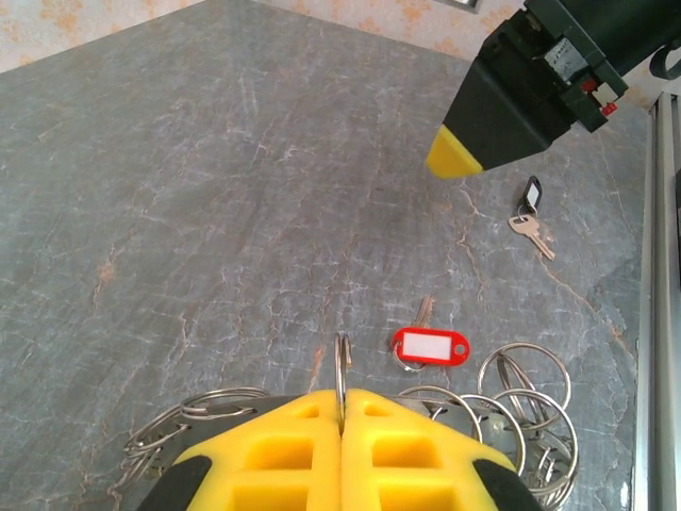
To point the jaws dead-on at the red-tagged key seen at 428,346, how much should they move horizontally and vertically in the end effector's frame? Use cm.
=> right 5.6; down 9.6
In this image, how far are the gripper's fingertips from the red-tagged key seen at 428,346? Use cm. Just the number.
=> 18.4
